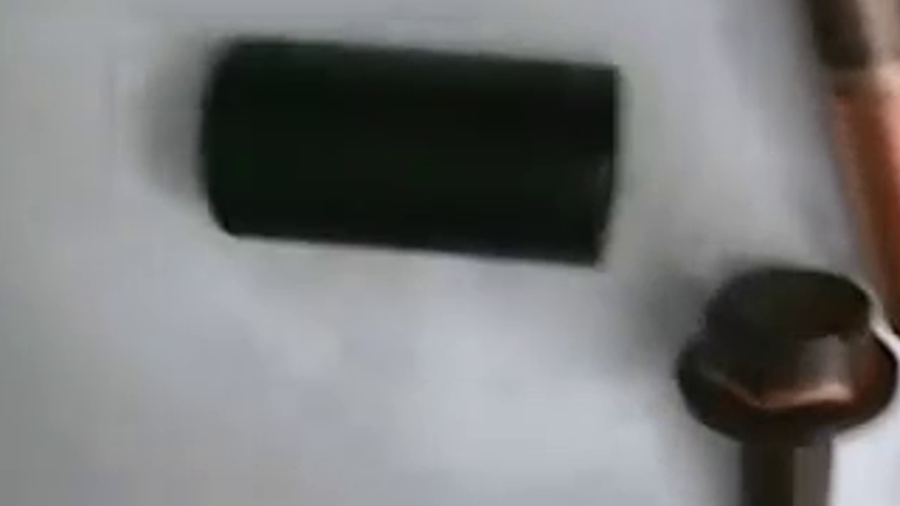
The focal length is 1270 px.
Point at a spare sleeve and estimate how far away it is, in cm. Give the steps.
Position in the image: (414, 153)
Edge pixels: (201, 133), (616, 165)
Span in the image = √((616 − 201)² + (165 − 133)²) = 416 px
Actual span ≈ 3.9 cm
Depth = focal length × actual span / span in the image = 1270 × 3.9 / 416 = 11.9 cm
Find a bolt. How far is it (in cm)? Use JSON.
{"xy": [786, 428], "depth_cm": 12.6}
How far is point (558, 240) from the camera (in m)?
0.12
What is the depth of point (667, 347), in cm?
13.4
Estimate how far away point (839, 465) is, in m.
0.14
